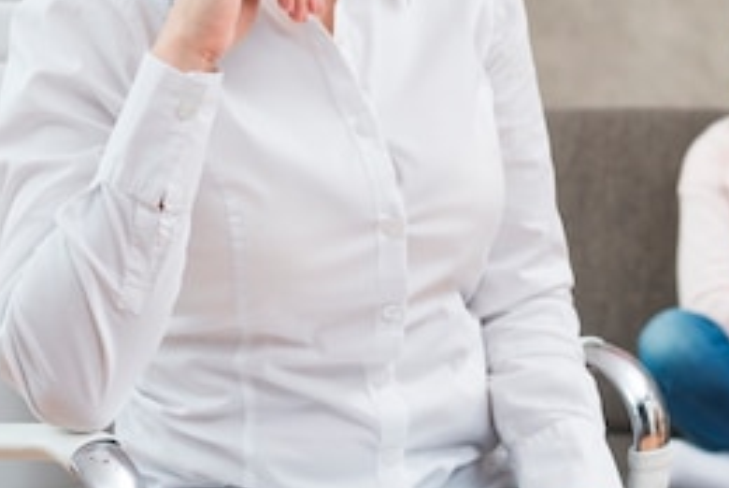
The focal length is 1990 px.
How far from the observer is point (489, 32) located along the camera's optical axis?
149cm

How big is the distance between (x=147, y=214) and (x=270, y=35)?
0.64 ft

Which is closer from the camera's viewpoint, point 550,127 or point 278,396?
point 278,396

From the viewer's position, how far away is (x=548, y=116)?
2.48m

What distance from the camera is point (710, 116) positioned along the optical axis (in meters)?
2.53

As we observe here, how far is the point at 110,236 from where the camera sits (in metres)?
1.24

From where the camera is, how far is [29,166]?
1.30m

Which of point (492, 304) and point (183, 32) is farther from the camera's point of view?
point (492, 304)

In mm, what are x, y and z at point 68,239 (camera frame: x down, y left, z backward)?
(-3, 183, -1251)

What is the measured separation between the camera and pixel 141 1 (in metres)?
1.36

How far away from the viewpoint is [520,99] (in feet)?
4.96

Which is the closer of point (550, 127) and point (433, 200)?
point (433, 200)

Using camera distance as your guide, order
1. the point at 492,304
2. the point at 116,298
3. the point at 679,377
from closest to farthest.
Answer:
the point at 116,298, the point at 492,304, the point at 679,377

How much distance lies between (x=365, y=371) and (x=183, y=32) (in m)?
0.28

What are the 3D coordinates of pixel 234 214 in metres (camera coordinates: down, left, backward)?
(-0.02, 0.09, -1.33)

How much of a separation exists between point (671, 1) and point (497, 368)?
2689 millimetres

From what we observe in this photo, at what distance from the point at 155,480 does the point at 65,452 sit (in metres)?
0.16

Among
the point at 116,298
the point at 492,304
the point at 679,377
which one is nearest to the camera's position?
the point at 116,298

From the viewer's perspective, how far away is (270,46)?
1368mm

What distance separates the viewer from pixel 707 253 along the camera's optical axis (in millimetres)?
2355

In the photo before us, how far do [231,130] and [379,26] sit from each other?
154 mm

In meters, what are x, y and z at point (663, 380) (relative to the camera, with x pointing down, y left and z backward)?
(0.15, -0.33, -2.23)

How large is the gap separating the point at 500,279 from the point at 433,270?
0.11 meters
